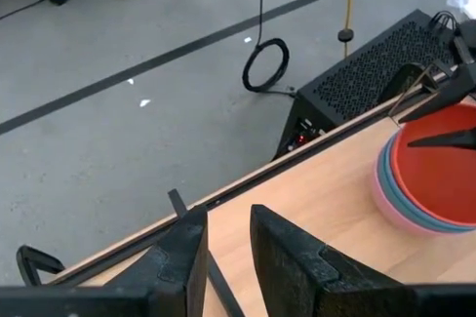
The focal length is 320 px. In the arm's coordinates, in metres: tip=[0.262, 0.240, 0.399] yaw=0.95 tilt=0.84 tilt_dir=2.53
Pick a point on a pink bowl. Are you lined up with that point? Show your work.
Pink bowl: at (395, 215)
Where the gripper would land if lowered vertically: (216, 305)
Gap right in the picture ≈ 0.235 m
Gap up in the picture ≈ 0.101 m
Picture right, in the arm's axes = (cos(yaw), sin(yaw)) = (cos(0.95), sin(0.95)) = (0.582, 0.813)
Picture up, in the arm's axes = (-sin(yaw), cos(yaw)) = (-0.813, 0.582)
Move = gap right × picture right + gap up × picture up = 0.235 × (0.582, 0.813) + 0.101 × (-0.813, 0.582) = (0.055, 0.250) m
Goal = tip + move = (0.262, 0.240) + (0.055, 0.250) = (0.317, 0.490) m
Length of the move = √(0.055² + 0.250²) = 0.256 m
Lined up (within 0.02 m)? 0.256 ≥ 0.02, so no
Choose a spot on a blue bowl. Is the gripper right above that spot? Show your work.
Blue bowl: at (393, 184)
Where the gripper would land if lowered vertically: (216, 305)
Gap right in the picture ≈ 0.219 m
Gap up in the picture ≈ 0.127 m
Picture right, in the arm's axes = (cos(yaw), sin(yaw)) = (cos(0.95), sin(0.95)) = (0.582, 0.813)
Picture up, in the arm's axes = (-sin(yaw), cos(yaw)) = (-0.813, 0.582)
Move = gap right × picture right + gap up × picture up = 0.219 × (0.582, 0.813) + 0.127 × (-0.813, 0.582) = (0.024, 0.252) m
Goal = tip + move = (0.262, 0.240) + (0.024, 0.252) = (0.286, 0.492) m
Length of the move = √(0.024² + 0.252²) = 0.253 m
Lined up (within 0.02 m)? 0.253 ≥ 0.02, so no
